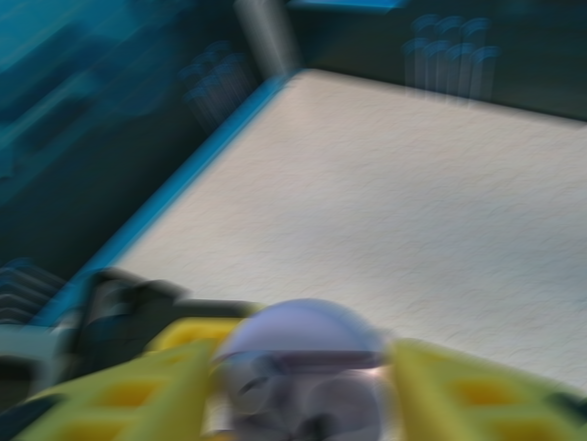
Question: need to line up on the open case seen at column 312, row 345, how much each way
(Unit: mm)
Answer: The end effector points straight at the open case seen at column 312, row 345 after shifting 3 mm to the right and 3 mm up.

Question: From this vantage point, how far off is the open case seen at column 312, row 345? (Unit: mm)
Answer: The distance from the camera to the open case seen at column 312, row 345 is 93 mm.

